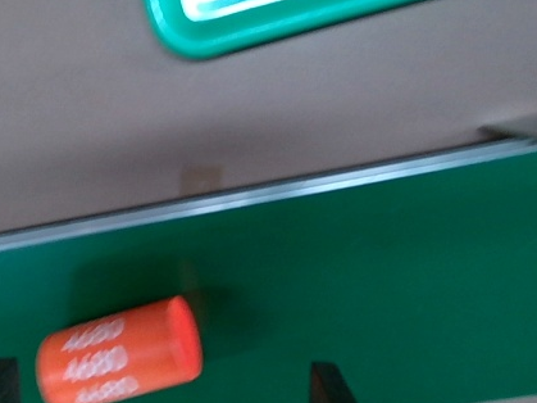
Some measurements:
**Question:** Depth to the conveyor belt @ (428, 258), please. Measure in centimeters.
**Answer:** Looks like 27.0 centimeters.

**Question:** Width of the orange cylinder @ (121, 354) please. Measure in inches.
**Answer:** About 1.7 inches.

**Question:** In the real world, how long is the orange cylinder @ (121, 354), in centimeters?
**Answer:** 9.0 centimeters, roughly.

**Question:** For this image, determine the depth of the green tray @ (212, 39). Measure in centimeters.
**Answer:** Estimated at 29.6 centimeters.

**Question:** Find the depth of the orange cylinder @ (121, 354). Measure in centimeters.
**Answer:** Somewhere near 25.3 centimeters.

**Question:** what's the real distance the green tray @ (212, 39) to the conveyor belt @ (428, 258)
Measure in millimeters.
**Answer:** It comes to 176 millimeters.

